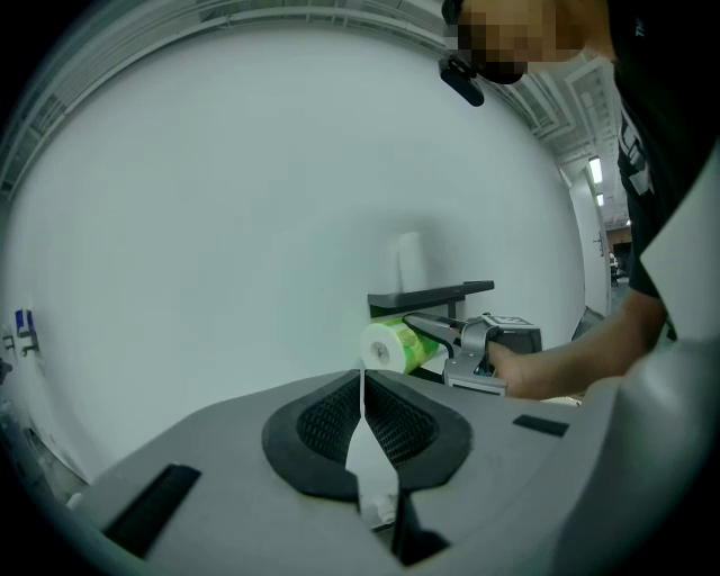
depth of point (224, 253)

around 0.226 m

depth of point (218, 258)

around 0.223 m

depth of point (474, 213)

around 0.392 m

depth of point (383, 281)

around 0.304 m

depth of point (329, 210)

around 0.276 m

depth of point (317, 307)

around 0.270 m

